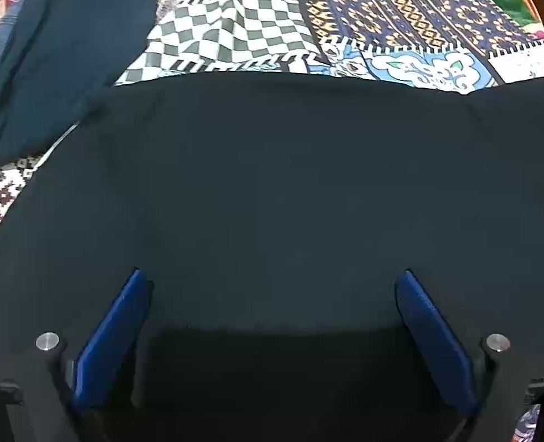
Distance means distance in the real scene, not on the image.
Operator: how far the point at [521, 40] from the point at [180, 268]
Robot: 40.5 centimeters
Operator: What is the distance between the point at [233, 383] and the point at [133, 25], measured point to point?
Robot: 39.5 centimeters
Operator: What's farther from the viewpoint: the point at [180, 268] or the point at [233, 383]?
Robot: The point at [180, 268]
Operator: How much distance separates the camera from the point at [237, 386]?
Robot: 12.0 centimeters
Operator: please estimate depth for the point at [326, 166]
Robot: 16.2 centimeters
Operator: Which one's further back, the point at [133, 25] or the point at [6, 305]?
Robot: The point at [133, 25]
